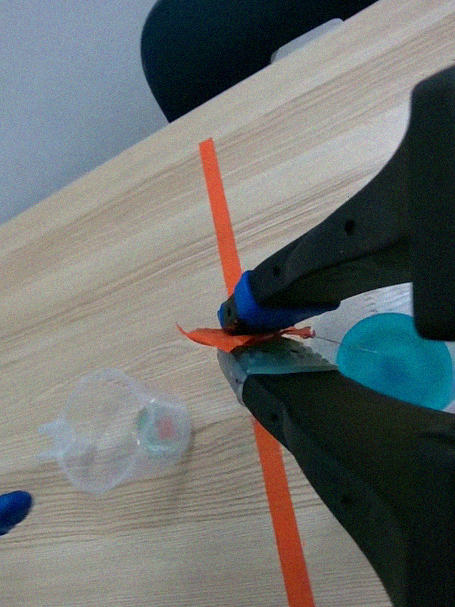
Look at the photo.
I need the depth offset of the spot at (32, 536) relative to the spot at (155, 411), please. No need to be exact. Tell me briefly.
I'd say 11 cm.

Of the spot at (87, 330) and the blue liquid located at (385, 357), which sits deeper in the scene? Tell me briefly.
It's the spot at (87, 330).

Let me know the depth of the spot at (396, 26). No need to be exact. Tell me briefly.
Approximately 41 cm.

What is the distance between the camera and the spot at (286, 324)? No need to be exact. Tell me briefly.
Maybe 12 cm.

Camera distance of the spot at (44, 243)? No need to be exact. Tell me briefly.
Roughly 56 cm from the viewpoint.

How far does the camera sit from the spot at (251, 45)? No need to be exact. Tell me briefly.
50 cm, roughly.

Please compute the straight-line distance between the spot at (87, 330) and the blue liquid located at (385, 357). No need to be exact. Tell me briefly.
It's about 34 cm.

